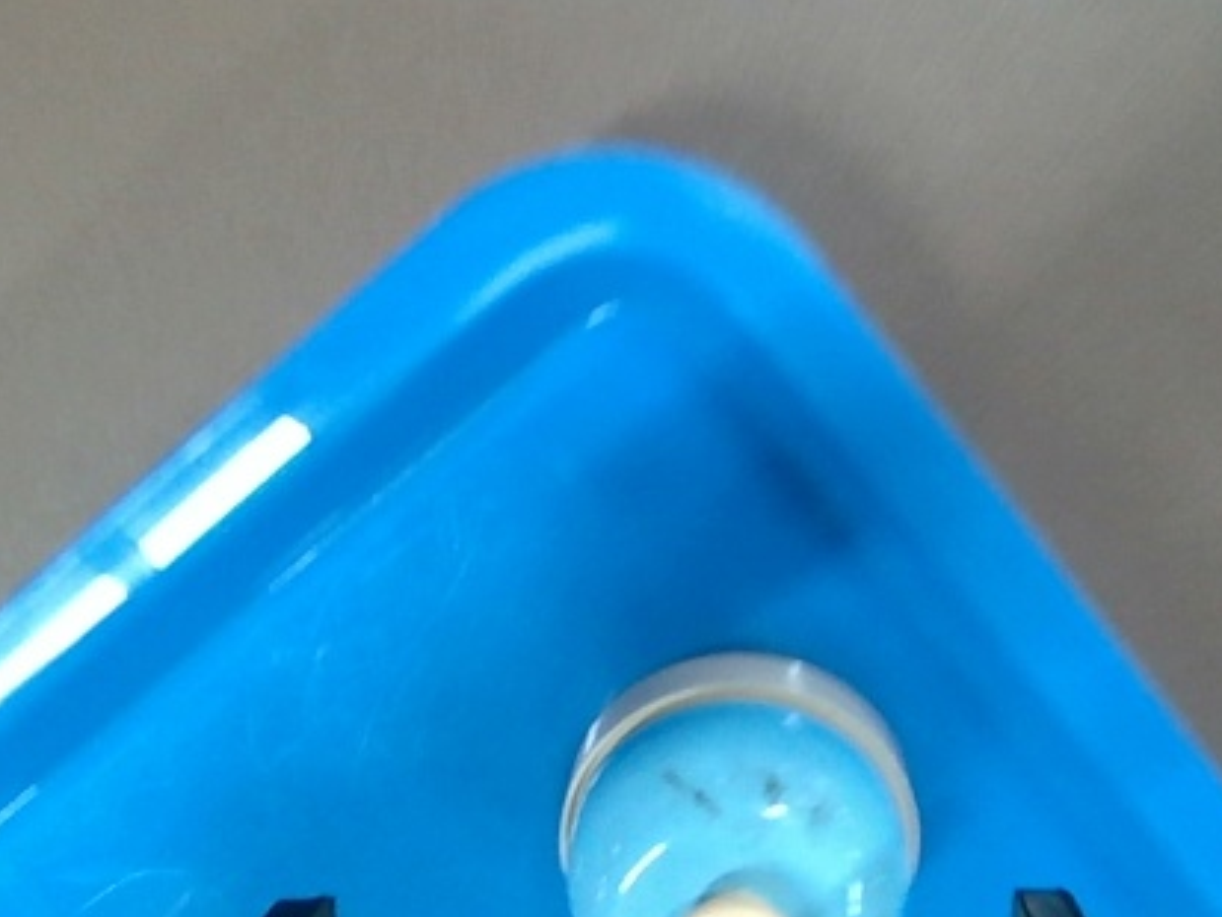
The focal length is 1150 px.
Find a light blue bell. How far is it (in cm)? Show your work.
Pixel: (747, 835)
Endpoints: (560, 843), (918, 843)
Apparent span = 918 - 560 = 358 px
Real span: about 6.1 cm
Distance from the camera = focal length * real span / apparent span = 1150 * 6.1 / 358 = 19.6 cm
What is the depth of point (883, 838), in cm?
18.8
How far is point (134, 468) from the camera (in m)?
0.204
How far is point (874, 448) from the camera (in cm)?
16.7
